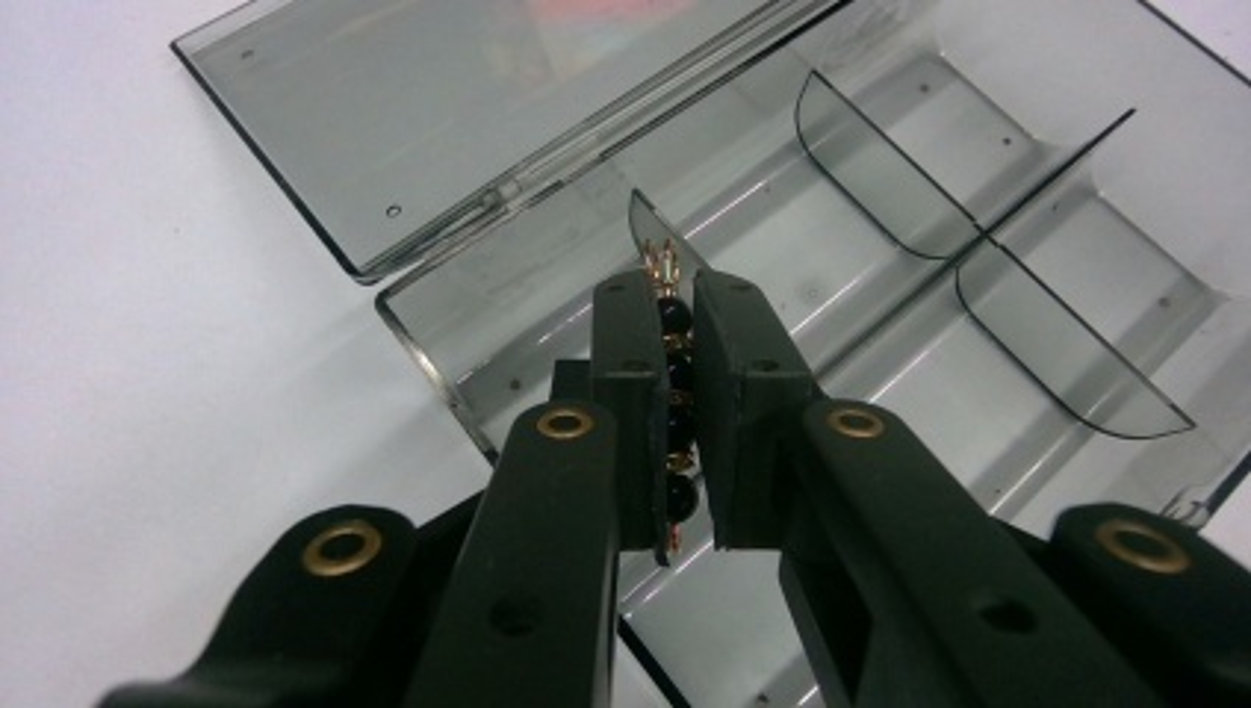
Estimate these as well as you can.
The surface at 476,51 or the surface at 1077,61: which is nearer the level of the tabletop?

the surface at 476,51

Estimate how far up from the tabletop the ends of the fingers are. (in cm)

4.7 centimeters

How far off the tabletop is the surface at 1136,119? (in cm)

2.4 centimeters

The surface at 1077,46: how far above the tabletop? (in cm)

2.9 centimeters

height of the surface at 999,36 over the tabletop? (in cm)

1.8 centimeters

